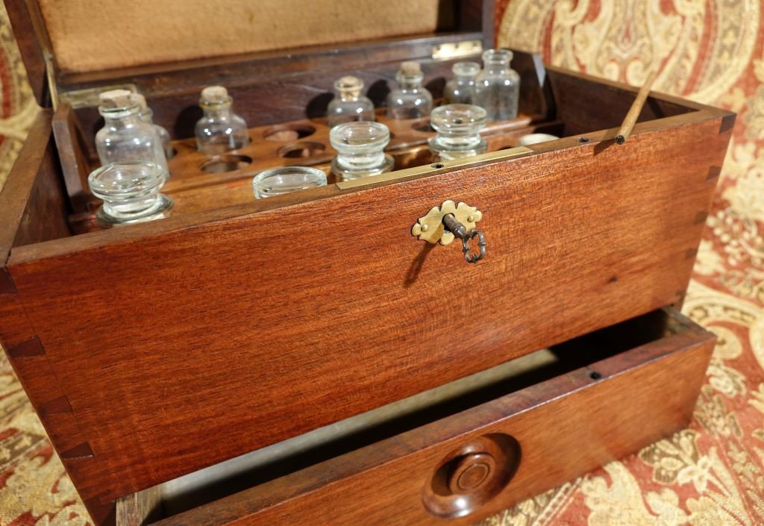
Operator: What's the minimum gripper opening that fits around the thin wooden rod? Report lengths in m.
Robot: 0.005 m
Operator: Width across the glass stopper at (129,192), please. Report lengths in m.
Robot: 0.039 m
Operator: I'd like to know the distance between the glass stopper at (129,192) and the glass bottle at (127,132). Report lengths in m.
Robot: 0.065 m
